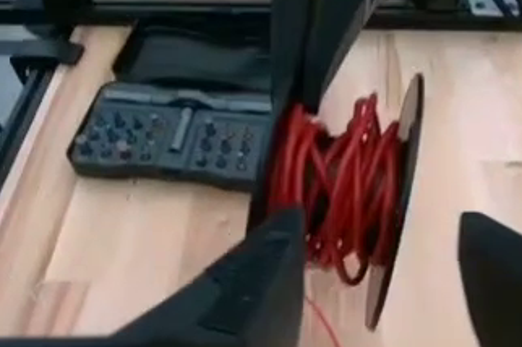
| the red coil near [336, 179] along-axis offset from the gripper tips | 2.6 centimetres |
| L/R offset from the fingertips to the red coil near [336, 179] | left: 1.1 centimetres |
